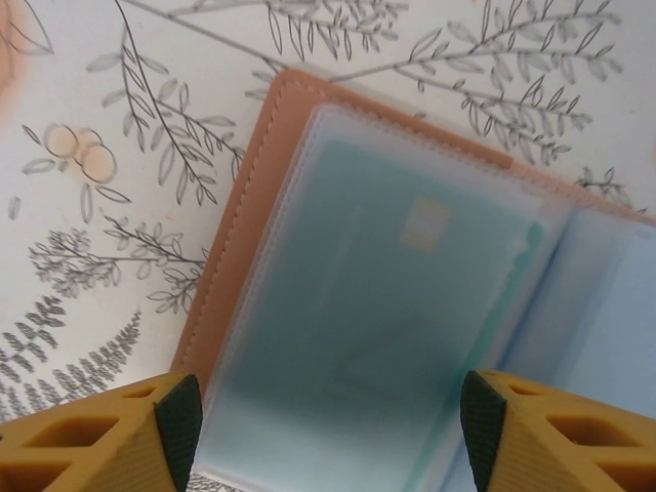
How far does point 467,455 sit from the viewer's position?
9.3cm

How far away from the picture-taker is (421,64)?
95 millimetres

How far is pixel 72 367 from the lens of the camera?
0.110 metres

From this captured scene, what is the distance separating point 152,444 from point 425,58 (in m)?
0.099

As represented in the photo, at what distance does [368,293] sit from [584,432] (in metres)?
0.049

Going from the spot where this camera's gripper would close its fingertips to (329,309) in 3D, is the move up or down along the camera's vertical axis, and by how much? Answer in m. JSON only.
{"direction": "up", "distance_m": 0.019}

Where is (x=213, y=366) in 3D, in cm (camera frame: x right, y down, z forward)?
(-3.0, 3.2, 10.6)

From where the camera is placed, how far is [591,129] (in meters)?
0.096

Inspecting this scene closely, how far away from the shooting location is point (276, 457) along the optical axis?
10.6cm

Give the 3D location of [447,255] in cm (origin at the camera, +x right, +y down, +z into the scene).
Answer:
(2.8, 0.2, 9.4)

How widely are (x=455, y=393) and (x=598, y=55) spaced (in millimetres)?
87

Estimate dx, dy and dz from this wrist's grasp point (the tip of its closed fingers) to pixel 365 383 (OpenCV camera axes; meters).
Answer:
(0.008, 0.000, 0.007)

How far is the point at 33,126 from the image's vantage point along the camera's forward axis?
3.94 inches

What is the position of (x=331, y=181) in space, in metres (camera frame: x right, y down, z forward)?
(0.001, -0.015, 0.093)

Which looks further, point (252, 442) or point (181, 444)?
point (252, 442)

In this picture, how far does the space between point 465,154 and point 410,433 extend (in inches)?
2.77

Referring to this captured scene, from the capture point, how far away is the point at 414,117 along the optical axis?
97mm

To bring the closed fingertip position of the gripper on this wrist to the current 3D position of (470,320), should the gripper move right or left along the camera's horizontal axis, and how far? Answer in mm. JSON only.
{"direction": "right", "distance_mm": 34}

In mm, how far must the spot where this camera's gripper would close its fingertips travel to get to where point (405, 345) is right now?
21

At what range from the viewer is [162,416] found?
75 mm

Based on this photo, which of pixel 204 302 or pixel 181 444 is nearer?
pixel 181 444

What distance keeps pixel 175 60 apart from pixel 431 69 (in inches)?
2.40

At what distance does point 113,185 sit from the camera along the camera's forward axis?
102 mm
